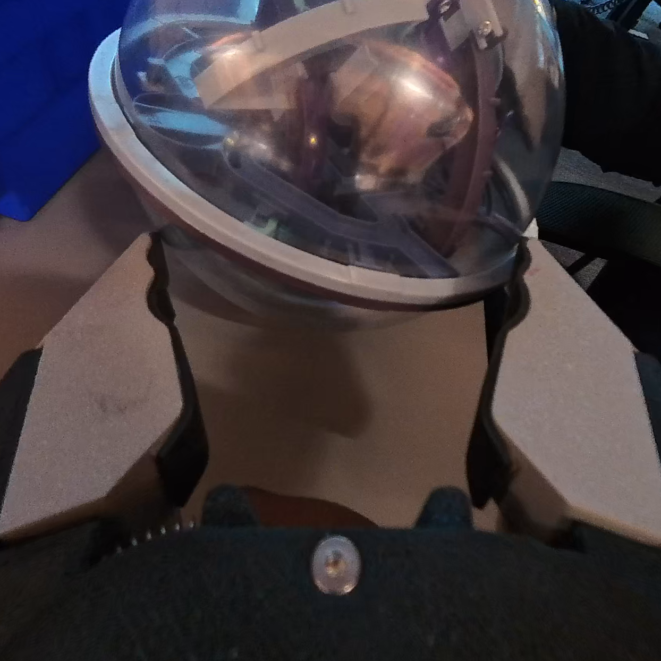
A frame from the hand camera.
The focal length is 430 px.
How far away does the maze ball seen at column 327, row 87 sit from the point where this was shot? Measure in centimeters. 9
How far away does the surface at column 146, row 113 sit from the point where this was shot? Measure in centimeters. 10
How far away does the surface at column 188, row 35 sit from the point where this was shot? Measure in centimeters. 9
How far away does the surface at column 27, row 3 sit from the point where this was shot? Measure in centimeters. 13
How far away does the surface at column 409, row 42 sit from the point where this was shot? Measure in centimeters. 9
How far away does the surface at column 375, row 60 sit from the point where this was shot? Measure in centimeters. 9
